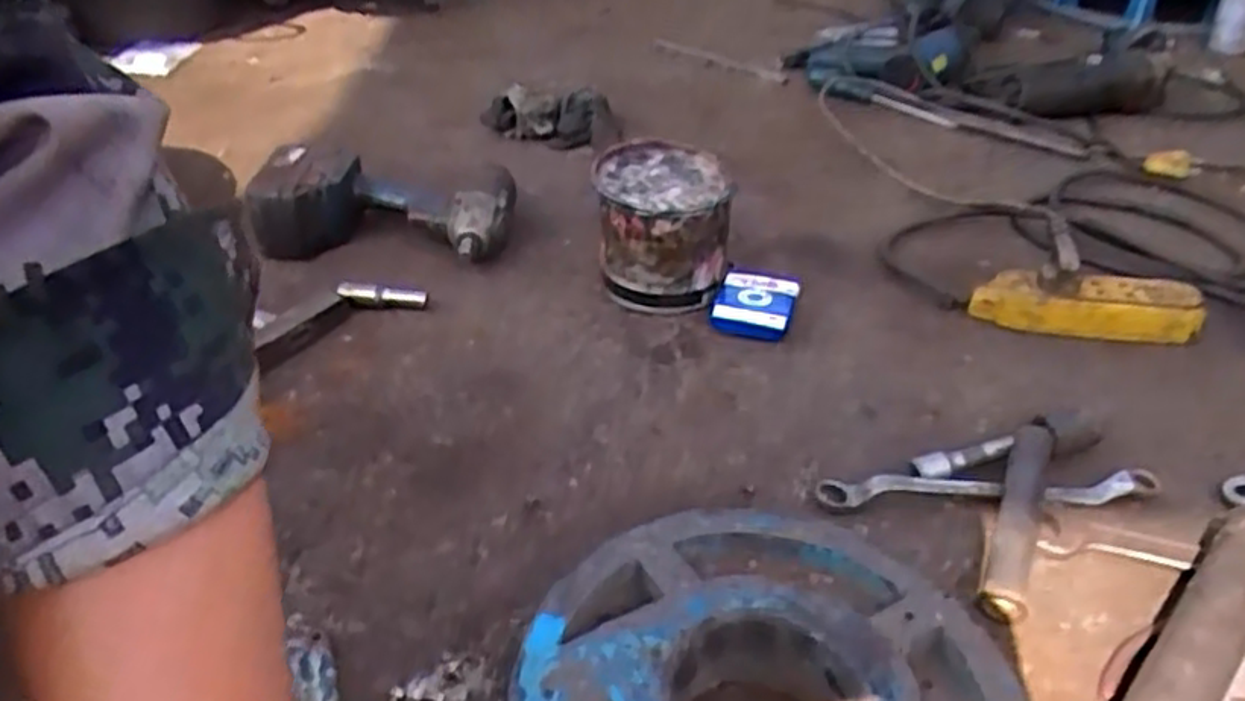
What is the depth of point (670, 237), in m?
0.78
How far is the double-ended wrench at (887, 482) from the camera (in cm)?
61.8
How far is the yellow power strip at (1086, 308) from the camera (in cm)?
78.6
